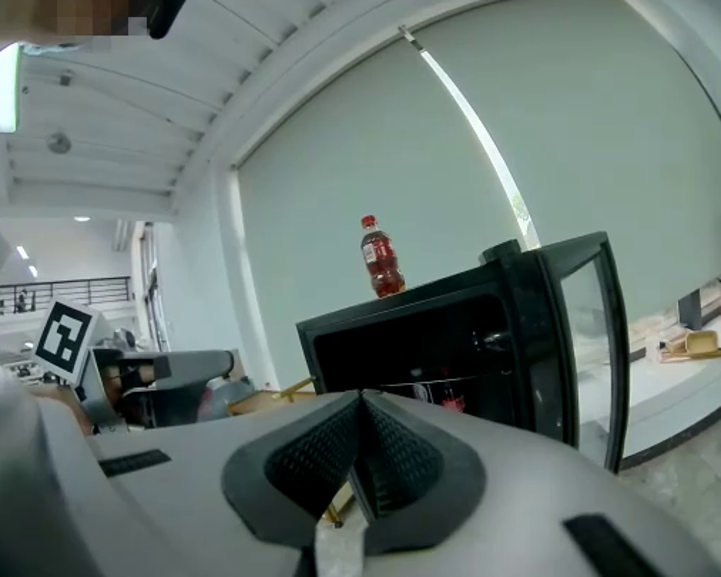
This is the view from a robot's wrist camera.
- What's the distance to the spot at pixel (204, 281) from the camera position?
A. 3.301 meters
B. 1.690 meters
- B
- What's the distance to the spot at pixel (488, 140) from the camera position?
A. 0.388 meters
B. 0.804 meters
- B
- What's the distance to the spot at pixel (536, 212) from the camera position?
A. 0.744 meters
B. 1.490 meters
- A
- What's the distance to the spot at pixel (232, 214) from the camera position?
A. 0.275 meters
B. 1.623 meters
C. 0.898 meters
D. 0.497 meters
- B
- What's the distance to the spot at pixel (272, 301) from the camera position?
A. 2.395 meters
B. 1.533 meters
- B
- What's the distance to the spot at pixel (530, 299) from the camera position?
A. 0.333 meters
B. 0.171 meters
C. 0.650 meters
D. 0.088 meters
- B
